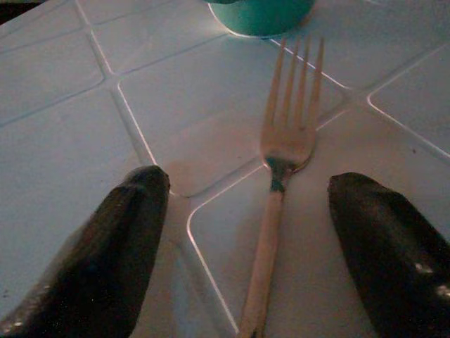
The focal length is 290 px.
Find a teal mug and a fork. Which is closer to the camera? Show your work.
Teal mug: at (247, 17), depth ≈ 17.7 cm
Fork: at (288, 137), depth ≈ 12.4 cm
Depths: 12.4 < 17.7
Closer to the camera: fork
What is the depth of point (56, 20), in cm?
22.7
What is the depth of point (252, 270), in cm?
8.9
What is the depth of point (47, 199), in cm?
10.9
